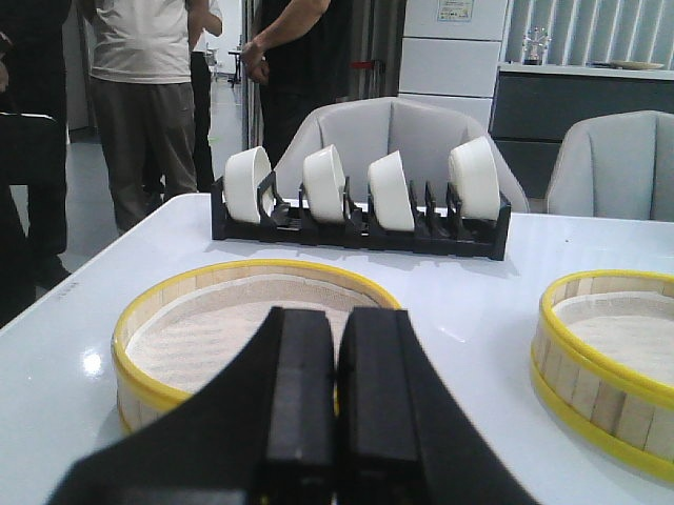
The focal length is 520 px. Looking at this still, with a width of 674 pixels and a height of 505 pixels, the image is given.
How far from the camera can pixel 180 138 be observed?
220.8 cm

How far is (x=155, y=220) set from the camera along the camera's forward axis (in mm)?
789

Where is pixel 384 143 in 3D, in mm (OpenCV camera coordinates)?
(95, -172, 1040)

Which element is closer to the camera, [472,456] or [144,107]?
[472,456]

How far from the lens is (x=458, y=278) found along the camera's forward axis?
639 millimetres

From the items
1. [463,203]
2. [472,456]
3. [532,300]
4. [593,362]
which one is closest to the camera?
[472,456]

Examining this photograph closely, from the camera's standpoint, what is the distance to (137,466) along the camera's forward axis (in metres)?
0.06

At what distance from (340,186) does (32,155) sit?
1625 millimetres

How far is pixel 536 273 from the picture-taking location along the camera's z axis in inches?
26.20

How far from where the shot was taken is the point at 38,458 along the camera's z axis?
34.3 centimetres

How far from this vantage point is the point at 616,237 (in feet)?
2.65

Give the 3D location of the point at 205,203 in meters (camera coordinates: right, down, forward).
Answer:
(-0.225, -0.043, 0.879)

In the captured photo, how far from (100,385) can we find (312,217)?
0.38 metres

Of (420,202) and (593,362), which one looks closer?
(593,362)

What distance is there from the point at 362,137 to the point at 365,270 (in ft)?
1.49

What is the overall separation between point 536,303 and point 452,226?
0.627 ft

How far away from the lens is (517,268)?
0.67 meters

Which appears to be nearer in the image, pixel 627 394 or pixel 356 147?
pixel 627 394

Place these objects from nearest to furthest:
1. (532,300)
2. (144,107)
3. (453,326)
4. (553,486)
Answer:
(553,486) < (453,326) < (532,300) < (144,107)

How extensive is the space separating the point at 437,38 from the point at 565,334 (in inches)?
109.08

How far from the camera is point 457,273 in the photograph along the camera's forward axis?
2.150 feet

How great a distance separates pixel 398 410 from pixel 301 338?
0.03m

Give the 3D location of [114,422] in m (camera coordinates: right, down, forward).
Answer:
(-0.163, 0.141, 0.379)
